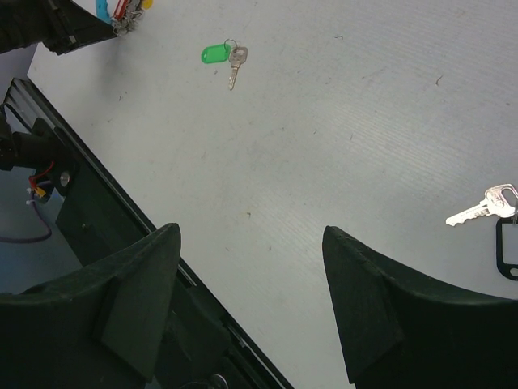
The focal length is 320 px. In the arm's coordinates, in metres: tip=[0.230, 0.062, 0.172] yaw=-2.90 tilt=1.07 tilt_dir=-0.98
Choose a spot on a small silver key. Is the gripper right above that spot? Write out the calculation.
Small silver key: pixel (239, 53)
Going straight down, the gripper lands at: (353, 230)
Gap right in the image ≈ -0.131 m
Gap up in the image ≈ 0.215 m
Image right, in the arm's axes = (cos(yaw), sin(yaw)) = (cos(-2.90), sin(-2.90)) = (-0.971, -0.239)
Image up, in the arm's axes = (-sin(yaw), cos(yaw)) = (0.239, -0.971)
Move = gap right × image right + gap up × image up = -0.131 × (-0.971, -0.239) + 0.215 × (0.239, -0.971) = (0.179, -0.177) m
Target = tip + move = (0.230, 0.062) + (0.179, -0.177) = (0.409, -0.115) m
Length of the move = √(0.179² + (-0.177)²) = 0.252 m
Lined up (within 0.02 m)? 0.252 ≥ 0.02, so no
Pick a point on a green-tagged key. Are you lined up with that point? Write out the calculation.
Green-tagged key: pixel (218, 53)
Going straight down, the gripper lands at: (353, 230)
Gap right in the image ≈ -0.163 m
Gap up in the image ≈ 0.224 m
Image right, in the arm's axes = (cos(yaw), sin(yaw)) = (cos(-2.90), sin(-2.90)) = (-0.971, -0.239)
Image up, in the arm's axes = (-sin(yaw), cos(yaw)) = (0.239, -0.971)
Move = gap right × image right + gap up × image up = -0.163 × (-0.971, -0.239) + 0.224 × (0.239, -0.971) = (0.212, -0.179) m
Target = tip + move = (0.230, 0.062) + (0.212, -0.179) = (0.442, -0.117) m
Length of the move = √(0.212² + (-0.179)²) = 0.277 m
Lined up (within 0.02 m)? 0.277 ≥ 0.02, so no
